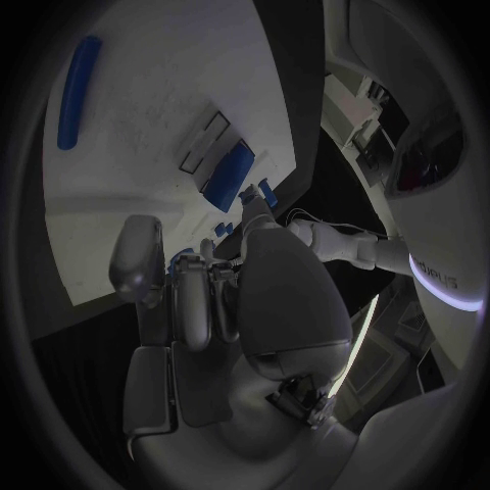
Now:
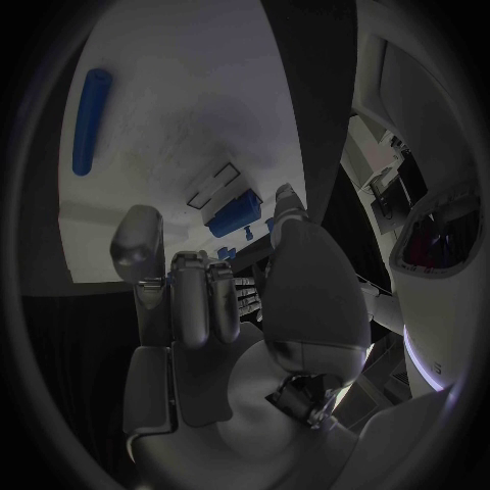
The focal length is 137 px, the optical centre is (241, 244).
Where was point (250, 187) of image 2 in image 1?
[241, 137]
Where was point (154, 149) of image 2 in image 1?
[141, 111]
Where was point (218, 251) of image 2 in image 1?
[216, 229]
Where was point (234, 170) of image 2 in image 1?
[224, 120]
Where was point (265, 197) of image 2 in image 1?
[257, 152]
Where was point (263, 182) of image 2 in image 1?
[253, 135]
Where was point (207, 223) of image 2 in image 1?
[201, 188]
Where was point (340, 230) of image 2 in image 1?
[330, 190]
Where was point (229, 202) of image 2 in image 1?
[222, 159]
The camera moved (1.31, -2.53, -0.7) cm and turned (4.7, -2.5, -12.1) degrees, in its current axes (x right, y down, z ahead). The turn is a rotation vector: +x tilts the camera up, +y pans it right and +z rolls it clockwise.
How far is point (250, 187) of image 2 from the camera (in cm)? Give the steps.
Match in image 1: (241, 137)
Lens distortion: too large to triangulate
Estimated depth ≈ 13.1 cm
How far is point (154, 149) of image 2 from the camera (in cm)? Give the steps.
Match in image 1: (141, 111)
Lens distortion: too large to triangulate
Estimated depth ≈ 7.7 cm
